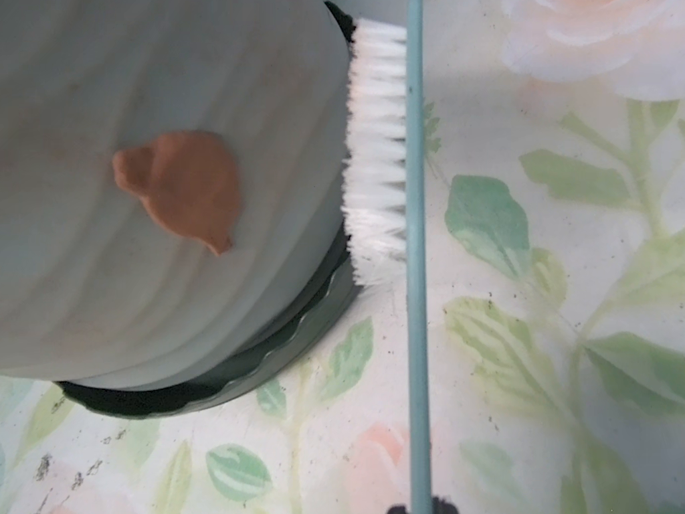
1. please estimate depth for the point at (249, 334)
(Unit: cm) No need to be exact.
19
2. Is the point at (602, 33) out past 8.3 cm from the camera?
Yes
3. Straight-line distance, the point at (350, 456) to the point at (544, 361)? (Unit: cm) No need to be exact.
8
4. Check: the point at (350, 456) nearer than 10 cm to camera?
No
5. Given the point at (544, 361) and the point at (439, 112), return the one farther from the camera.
point at (439, 112)
